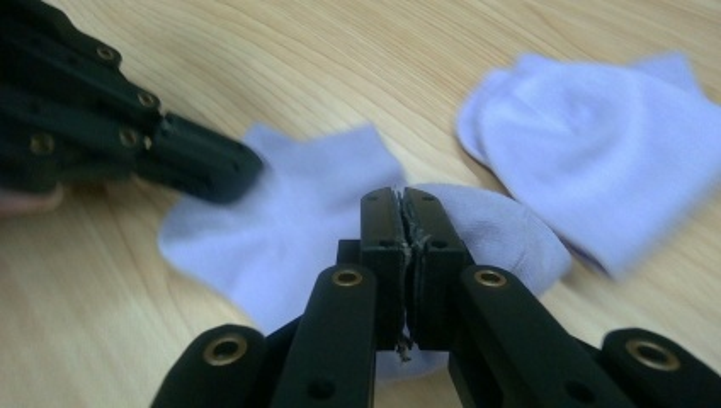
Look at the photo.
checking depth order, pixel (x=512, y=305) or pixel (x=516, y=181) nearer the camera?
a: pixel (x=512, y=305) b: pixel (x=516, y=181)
a
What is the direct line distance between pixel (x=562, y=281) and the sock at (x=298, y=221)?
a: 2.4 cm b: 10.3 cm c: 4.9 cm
b
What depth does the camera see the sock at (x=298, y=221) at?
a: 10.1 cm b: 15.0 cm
b
